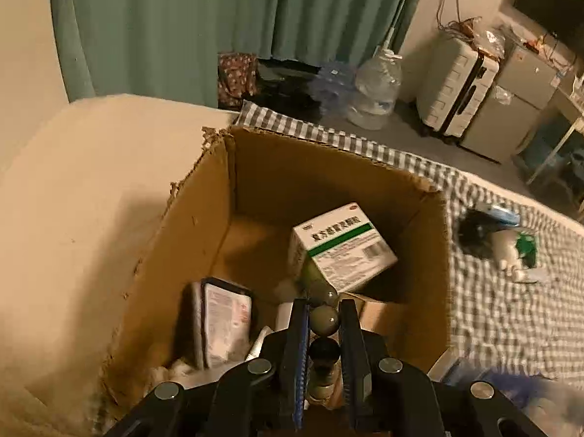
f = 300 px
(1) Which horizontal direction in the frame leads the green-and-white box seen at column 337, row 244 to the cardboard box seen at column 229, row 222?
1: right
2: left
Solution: 2
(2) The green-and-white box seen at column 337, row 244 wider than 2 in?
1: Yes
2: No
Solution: 1
